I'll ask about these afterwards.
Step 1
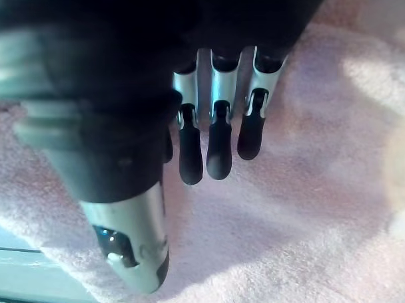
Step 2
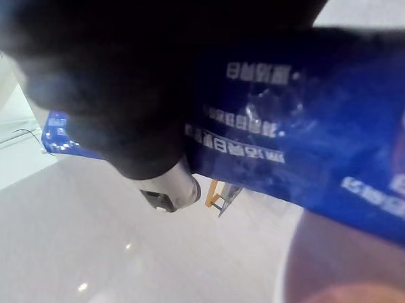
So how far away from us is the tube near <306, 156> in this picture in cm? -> 6.2
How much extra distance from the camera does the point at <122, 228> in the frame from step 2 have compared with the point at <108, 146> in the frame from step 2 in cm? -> 70.8
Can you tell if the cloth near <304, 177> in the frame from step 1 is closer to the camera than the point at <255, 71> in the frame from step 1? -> No
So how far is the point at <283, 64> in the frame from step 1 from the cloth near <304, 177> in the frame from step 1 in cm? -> 9.3
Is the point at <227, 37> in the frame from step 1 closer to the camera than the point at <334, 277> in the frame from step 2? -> Yes
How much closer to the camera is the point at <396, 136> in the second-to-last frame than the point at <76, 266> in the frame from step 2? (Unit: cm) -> 49.5
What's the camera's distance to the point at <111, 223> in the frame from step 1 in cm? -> 7.6
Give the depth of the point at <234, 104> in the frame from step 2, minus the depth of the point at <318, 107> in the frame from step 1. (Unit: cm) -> -7.2
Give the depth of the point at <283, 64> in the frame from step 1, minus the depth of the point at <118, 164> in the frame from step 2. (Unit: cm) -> 4.7
